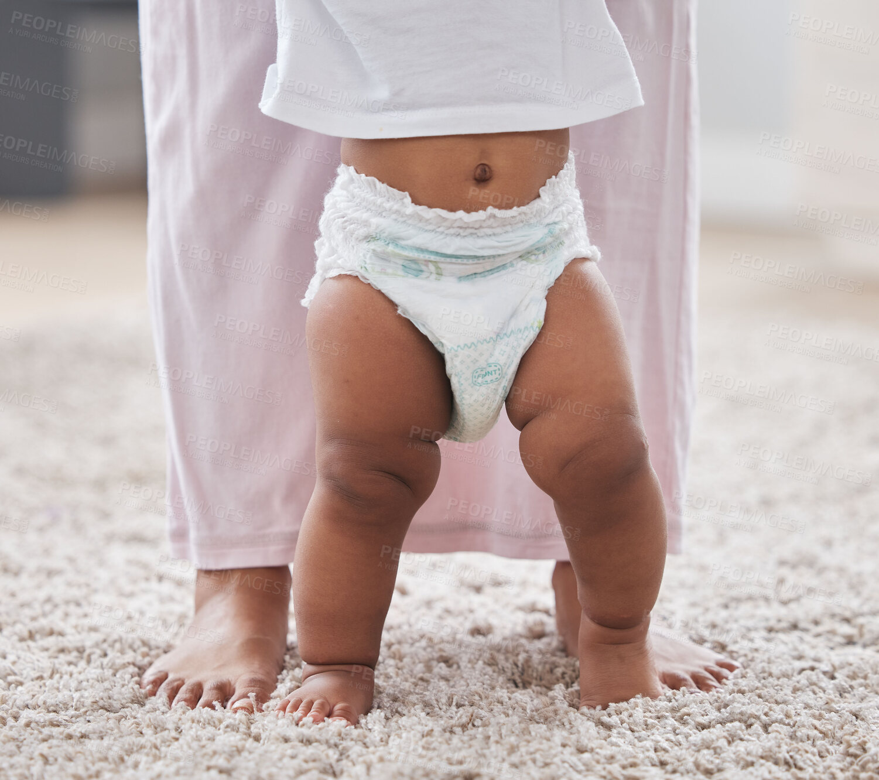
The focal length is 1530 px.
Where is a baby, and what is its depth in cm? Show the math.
Pixel: (454, 379)
Opposite edges: (454, 137), (581, 704)
Size in the image = sqrt((581 - 454)^2 + (704 - 137)^2) = 581 px
Physical size: about 42.0 cm
Distance = focal length * physical size / size in the image = 1530 * 42.0 / 581 = 110.6 cm
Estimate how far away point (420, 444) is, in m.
1.11
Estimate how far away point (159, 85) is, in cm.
129.3
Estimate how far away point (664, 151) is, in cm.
129.4
